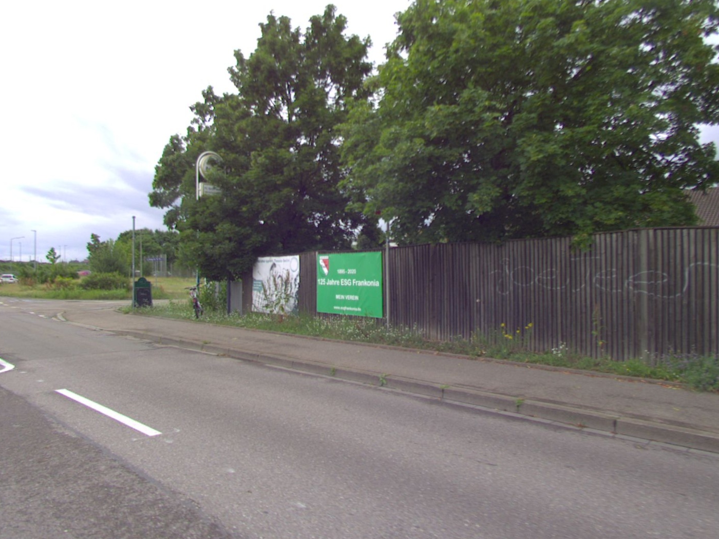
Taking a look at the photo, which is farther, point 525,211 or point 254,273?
point 254,273

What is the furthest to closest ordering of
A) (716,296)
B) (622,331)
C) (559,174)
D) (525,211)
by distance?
1. (525,211)
2. (559,174)
3. (622,331)
4. (716,296)

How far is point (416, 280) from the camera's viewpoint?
11.0m

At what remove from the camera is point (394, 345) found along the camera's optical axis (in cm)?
983

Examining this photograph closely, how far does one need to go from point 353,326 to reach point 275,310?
12.3 feet

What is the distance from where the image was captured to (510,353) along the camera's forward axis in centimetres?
845

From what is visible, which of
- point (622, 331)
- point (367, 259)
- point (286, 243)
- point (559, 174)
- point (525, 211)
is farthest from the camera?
point (286, 243)

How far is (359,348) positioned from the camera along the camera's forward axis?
32.6 ft

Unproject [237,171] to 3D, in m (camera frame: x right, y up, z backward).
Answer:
(-4.53, 3.53, -18.69)

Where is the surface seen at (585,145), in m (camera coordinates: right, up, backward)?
(3.63, 1.95, -8.45)

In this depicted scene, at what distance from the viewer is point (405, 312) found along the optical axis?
11187 mm

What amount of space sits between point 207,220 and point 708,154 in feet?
45.2

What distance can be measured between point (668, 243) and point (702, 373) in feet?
6.12

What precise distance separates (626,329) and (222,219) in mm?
11896

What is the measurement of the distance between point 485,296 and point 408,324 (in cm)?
205

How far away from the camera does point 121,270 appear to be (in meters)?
42.6

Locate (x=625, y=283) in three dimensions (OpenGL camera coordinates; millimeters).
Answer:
(3950, -206, -7816)

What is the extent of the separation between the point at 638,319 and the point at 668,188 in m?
3.28

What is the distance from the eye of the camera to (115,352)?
409 inches

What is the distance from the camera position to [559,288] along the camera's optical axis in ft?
28.3

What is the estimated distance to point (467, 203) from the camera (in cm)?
937

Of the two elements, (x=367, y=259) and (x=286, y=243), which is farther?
(x=286, y=243)

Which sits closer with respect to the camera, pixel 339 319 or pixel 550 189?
pixel 550 189
